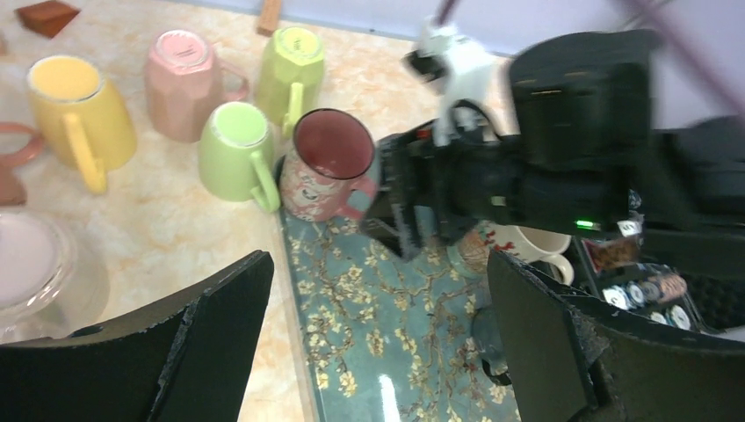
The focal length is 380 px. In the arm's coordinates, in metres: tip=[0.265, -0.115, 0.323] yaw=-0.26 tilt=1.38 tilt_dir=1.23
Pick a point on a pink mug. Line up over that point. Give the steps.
Pink mug: at (329, 158)
Where the gripper would land: (271, 357)
Gap right in the image ~ 0.024 m
Gap up in the image ~ 0.198 m
Image right, in the arm's axes = (cos(yaw), sin(yaw)) = (cos(-0.26), sin(-0.26)) = (0.966, -0.257)
Image up, in the arm's axes = (-sin(yaw), cos(yaw)) = (0.257, 0.966)
Move = gap right * image right + gap up * image up = 0.024 * (0.966, -0.257) + 0.198 * (0.257, 0.966) = (0.074, 0.185) m
New position = tip + move = (0.265, -0.115) + (0.074, 0.185) = (0.339, 0.070) m
Distance to move = sqrt(0.074**2 + 0.185**2) = 0.199 m
Lined up to begin with (within 0.02 m)? 0.199 >= 0.02, so no
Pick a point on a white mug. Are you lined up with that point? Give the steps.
White mug: at (534, 245)
Where the gripper would land: (271, 357)
Gap right in the image ~ 0.246 m
Gap up in the image ~ 0.110 m
Image right, in the arm's axes = (cos(yaw), sin(yaw)) = (cos(-0.26), sin(-0.26)) = (0.966, -0.257)
Image up, in the arm's axes = (-sin(yaw), cos(yaw)) = (0.257, 0.966)
Move = gap right * image right + gap up * image up = 0.246 * (0.966, -0.257) + 0.110 * (0.257, 0.966) = (0.266, 0.043) m
New position = tip + move = (0.265, -0.115) + (0.266, 0.043) = (0.531, -0.072) m
Distance to move = sqrt(0.266**2 + 0.043**2) = 0.269 m
Lined up (within 0.02 m)? 0.269 >= 0.02, so no
